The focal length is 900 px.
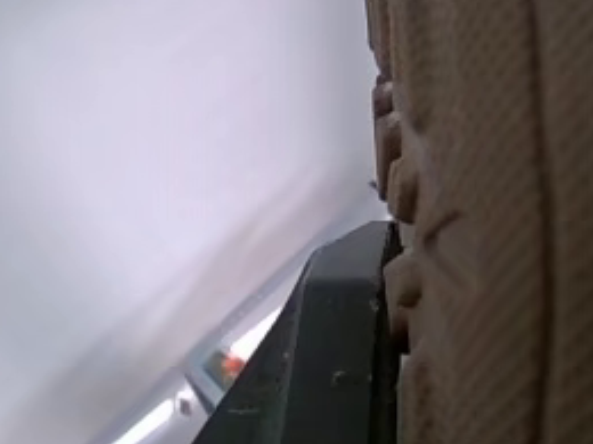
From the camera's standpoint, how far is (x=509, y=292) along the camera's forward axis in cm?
5.6

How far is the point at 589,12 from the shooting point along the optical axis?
0.05 meters

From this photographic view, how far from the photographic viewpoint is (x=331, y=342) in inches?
2.71

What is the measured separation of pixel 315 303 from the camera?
72 mm

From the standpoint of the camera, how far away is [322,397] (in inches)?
2.57
